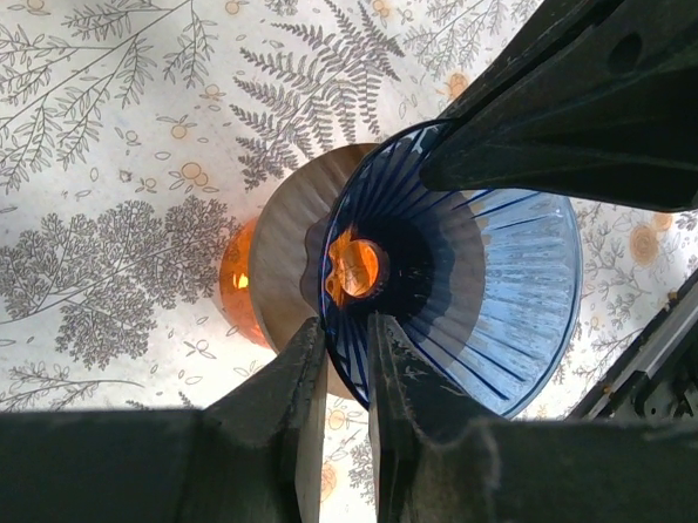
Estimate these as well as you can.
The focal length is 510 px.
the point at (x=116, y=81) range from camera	292 millimeters.
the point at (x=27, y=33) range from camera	275 millimeters.
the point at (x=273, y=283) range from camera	179 millimeters.
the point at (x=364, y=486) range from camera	345 millimeters.
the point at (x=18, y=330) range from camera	269 millimeters.
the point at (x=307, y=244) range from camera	182 millimeters.
